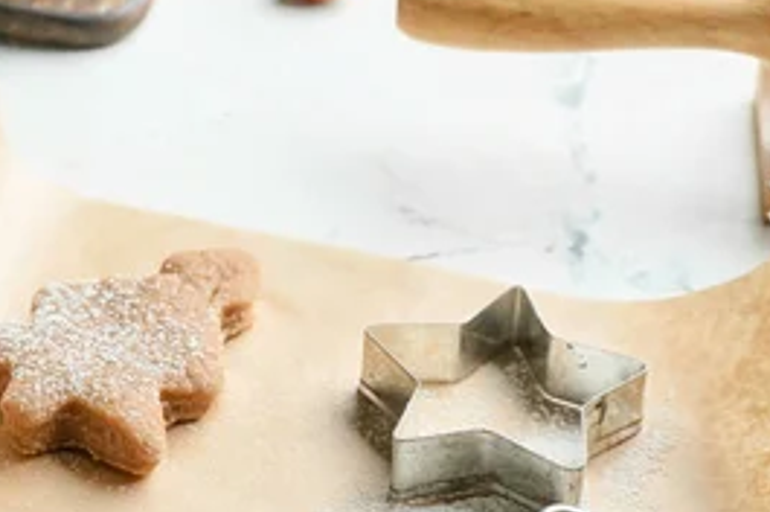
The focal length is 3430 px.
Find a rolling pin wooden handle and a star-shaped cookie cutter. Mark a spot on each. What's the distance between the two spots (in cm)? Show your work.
Rolling pin wooden handle: at (611, 10), depth: about 90.9 cm
Star-shaped cookie cutter: at (489, 446), depth: about 82.2 cm
Offset across the image: about 12.4 cm
Depth offset = 90.9 - 82.2 = 8.7 cm
Distance = sqrt(offset across the image^2 + depth offset^2) = sqrt(12.4^2 + 8.7^2) = 15.1 cm
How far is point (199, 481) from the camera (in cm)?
83.3
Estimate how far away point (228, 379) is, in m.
0.860
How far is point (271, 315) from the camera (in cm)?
87.7
